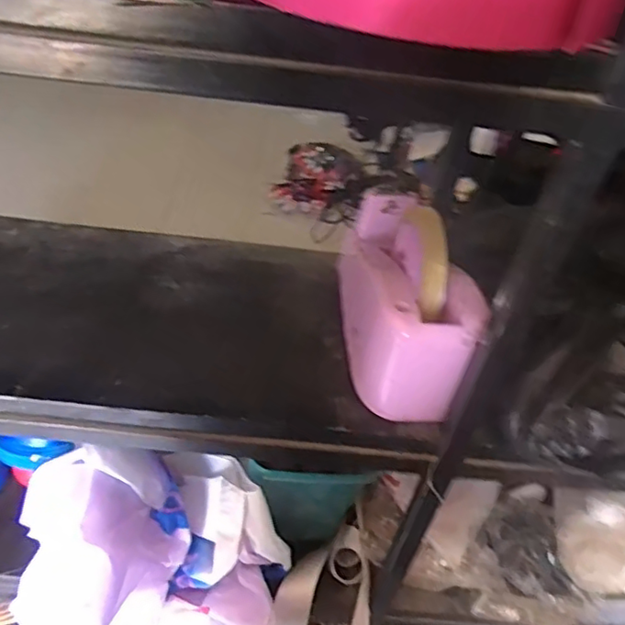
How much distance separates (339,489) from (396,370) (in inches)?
9.40

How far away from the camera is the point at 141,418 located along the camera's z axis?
42.6 centimetres

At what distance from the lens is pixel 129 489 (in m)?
0.549

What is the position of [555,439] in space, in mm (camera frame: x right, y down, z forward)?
(164, 86, 408)

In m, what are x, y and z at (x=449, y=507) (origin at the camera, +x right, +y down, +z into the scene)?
(0.133, 0.191, 0.581)

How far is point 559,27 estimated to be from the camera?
244mm

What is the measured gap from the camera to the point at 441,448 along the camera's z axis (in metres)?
0.442

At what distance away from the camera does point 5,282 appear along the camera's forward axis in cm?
49.0

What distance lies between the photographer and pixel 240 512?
54.2 cm

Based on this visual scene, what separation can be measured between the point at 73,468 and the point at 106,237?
0.224 metres

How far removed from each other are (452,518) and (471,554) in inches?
2.05

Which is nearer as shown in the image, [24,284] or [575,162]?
[575,162]

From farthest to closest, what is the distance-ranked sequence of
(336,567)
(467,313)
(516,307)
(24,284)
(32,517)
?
1. (336,567)
2. (32,517)
3. (24,284)
4. (467,313)
5. (516,307)

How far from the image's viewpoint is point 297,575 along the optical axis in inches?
23.79

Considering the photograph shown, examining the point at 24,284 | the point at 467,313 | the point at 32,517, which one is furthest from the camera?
the point at 32,517

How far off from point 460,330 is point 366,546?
306 mm

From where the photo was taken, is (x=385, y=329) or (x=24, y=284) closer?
(x=385, y=329)

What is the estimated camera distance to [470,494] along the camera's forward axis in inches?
23.00

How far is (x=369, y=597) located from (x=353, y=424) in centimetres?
25.7

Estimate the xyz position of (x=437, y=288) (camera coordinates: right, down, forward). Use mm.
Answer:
(87, -16, 427)

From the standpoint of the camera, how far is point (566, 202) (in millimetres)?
307

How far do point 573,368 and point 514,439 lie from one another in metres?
0.064
